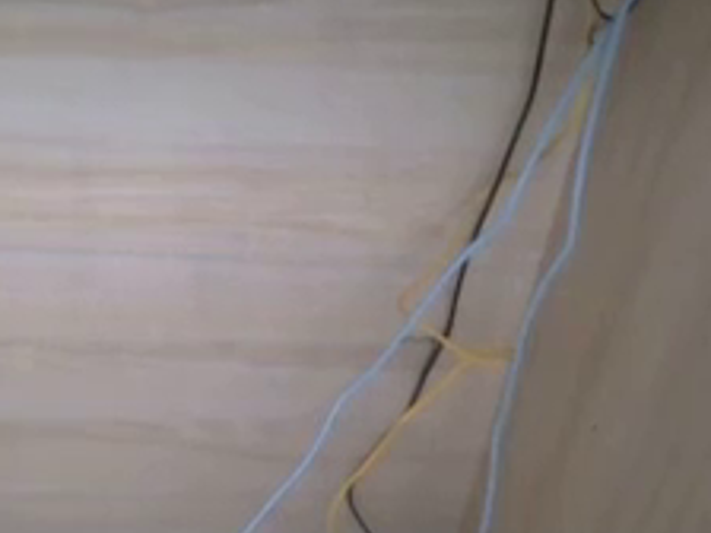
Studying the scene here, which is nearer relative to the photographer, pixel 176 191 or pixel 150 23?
pixel 150 23

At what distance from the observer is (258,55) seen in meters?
0.830

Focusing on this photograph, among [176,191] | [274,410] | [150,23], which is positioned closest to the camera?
[150,23]

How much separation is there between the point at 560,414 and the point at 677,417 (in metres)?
0.202

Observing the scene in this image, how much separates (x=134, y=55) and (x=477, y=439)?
0.526 m

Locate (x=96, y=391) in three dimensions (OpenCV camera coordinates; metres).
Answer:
(-0.251, 0.124, 1.027)

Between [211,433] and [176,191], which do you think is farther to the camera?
[211,433]

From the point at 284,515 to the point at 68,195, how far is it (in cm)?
45.7

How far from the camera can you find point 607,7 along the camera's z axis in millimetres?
796

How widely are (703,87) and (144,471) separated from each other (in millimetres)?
673

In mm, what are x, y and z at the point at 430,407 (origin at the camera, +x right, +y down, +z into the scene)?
(74, 144, 1071)

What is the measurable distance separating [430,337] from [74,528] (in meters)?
0.460

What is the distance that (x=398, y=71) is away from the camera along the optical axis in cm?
84.8

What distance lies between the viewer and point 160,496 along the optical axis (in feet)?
3.696

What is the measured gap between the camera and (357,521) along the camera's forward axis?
1.179 meters

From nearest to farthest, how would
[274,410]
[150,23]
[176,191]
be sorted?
[150,23]
[176,191]
[274,410]

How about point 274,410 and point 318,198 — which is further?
point 274,410

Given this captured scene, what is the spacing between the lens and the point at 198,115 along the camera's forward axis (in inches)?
33.69

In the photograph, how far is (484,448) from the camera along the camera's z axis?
110.5 centimetres

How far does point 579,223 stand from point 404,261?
15.8 centimetres

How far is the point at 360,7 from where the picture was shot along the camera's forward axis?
815mm

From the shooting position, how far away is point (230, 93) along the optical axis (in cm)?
84.7

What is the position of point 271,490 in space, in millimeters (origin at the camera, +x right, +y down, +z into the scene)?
(-90, 243, 1136)
